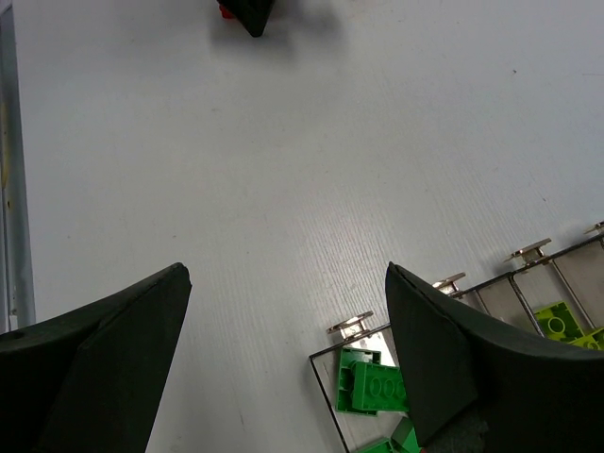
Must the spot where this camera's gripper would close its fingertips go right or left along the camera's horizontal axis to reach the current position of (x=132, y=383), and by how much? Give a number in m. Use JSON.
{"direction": "left", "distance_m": 0.040}

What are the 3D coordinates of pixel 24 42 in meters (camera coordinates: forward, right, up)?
(0.429, -0.327, 0.222)

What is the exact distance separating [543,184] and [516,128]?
0.215 feet

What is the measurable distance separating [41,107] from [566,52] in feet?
1.919

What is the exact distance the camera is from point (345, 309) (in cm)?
32.5

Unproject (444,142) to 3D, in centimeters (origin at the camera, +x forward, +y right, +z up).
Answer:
(37.6, 14.6, 9.2)

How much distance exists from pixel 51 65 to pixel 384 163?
15.43 inches

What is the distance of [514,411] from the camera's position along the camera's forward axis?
6.1cm

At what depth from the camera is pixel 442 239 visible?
0.343 meters

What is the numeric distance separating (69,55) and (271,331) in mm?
392

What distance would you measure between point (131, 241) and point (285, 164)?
165 mm

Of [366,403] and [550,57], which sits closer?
[366,403]

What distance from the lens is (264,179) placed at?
0.366m

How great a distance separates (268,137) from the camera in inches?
15.02

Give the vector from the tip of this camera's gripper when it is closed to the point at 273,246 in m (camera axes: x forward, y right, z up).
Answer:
(0.194, -0.021, 0.003)

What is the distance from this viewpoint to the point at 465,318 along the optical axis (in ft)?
0.297

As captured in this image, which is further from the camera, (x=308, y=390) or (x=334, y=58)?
(x=334, y=58)

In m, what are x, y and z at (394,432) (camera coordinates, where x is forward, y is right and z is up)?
(0.285, 0.072, -0.156)

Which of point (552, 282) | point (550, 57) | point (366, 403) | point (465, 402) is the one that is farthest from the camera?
point (550, 57)

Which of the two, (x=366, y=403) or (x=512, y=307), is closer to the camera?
(x=366, y=403)

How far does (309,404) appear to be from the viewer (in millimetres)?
300

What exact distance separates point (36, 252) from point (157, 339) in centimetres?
30.7

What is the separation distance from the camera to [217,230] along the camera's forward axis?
0.350 m

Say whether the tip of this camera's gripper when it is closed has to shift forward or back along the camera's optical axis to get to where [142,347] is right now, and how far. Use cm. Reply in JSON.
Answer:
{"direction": "back", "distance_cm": 4.3}

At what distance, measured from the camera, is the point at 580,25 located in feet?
1.384

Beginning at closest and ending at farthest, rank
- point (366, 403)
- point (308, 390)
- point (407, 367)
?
1. point (407, 367)
2. point (366, 403)
3. point (308, 390)

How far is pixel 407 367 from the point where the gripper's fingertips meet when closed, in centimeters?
5.7
